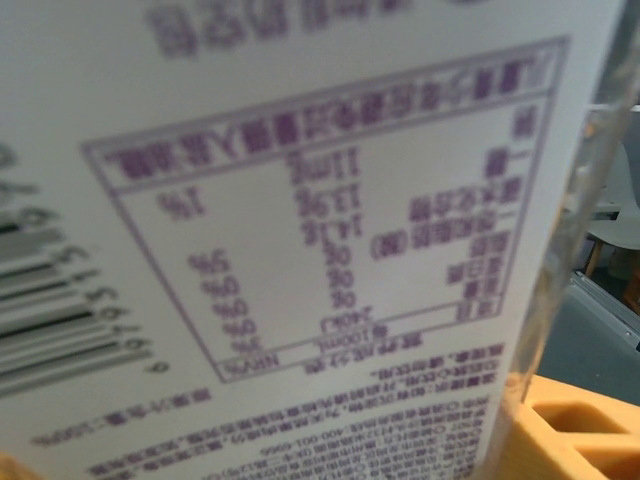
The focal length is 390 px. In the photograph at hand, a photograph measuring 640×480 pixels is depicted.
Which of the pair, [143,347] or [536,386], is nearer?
[143,347]

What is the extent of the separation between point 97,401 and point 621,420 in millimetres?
81

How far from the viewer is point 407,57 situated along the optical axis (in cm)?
3.4

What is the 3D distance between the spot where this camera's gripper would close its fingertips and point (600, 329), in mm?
855

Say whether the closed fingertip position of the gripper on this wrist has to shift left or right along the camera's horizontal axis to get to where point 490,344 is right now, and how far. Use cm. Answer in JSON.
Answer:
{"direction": "right", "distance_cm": 2.2}

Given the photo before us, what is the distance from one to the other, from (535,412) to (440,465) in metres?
0.024

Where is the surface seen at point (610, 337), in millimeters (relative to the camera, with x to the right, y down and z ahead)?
(548, 186, 717)

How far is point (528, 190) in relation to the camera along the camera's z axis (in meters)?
0.042

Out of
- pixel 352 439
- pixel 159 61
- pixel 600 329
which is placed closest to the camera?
pixel 159 61

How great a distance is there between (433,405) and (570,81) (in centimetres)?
4.3

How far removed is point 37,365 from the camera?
41 mm

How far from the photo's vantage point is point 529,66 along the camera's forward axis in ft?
0.118

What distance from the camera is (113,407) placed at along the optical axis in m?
0.045

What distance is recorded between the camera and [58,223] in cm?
3.6

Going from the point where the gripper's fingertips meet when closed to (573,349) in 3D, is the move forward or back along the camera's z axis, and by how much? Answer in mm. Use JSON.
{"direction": "forward", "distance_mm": 594}

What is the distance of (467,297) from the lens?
0.156 ft

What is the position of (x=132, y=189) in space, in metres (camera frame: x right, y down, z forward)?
(-0.017, -0.004, 0.036)

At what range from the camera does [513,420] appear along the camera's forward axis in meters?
0.061

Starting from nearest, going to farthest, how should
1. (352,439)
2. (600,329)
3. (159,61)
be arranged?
1. (159,61)
2. (352,439)
3. (600,329)

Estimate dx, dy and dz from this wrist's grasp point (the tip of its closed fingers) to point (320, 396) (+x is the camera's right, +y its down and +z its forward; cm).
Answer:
(0.0, -1.4, -4.3)

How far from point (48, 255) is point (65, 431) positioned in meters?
0.023

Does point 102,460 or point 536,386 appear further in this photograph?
point 536,386

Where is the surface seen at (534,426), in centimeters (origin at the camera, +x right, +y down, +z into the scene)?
(3.4, 3.0, 6.1)

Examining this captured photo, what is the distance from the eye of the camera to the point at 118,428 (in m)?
0.046
